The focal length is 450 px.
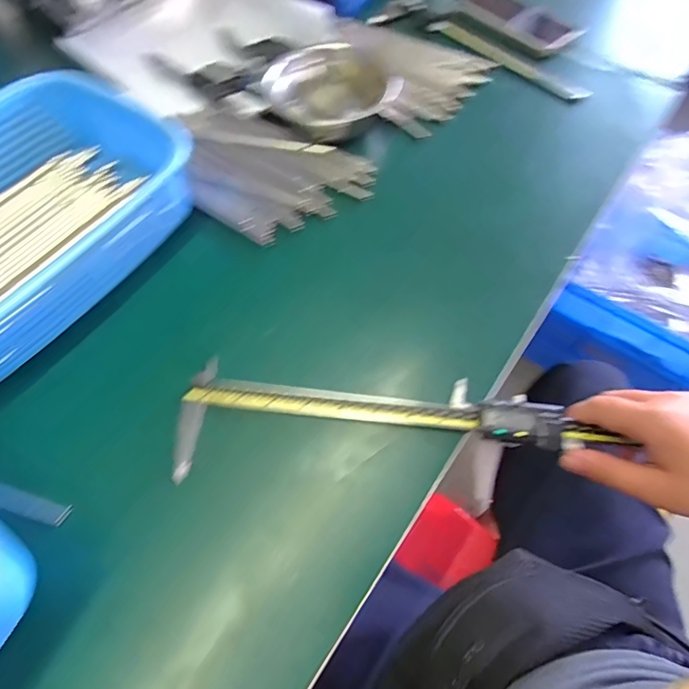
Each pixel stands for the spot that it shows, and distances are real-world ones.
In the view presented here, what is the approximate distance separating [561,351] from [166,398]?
2.942 feet

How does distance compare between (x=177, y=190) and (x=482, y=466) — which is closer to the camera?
(x=482, y=466)

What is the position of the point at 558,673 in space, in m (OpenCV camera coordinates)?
(0.154, 0.236, 0.323)

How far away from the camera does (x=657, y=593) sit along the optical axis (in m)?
0.454

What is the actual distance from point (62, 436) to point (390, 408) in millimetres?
283

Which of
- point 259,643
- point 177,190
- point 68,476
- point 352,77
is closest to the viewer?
point 259,643

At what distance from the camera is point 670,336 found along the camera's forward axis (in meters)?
0.835

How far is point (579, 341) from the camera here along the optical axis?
0.984 metres

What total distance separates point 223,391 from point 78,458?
157 mm

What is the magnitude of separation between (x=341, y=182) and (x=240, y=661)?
0.393 m

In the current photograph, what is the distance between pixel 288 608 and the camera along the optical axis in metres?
0.280

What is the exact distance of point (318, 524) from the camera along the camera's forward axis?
0.998ft

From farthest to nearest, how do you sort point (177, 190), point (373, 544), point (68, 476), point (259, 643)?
point (177, 190), point (68, 476), point (373, 544), point (259, 643)

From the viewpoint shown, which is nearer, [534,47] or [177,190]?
[177,190]

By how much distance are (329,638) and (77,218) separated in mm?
385

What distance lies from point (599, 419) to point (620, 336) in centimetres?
71.1

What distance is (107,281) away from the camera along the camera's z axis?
408mm

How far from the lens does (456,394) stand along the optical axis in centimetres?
34.2

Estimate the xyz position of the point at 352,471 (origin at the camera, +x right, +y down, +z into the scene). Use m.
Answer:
(0.006, 0.091, 0.320)

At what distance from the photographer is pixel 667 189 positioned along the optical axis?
115.4 centimetres

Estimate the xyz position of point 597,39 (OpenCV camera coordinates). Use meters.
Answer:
(1.217, -1.466, 2.161)

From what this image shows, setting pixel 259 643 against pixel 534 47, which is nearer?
pixel 259 643

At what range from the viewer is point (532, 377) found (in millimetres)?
1122
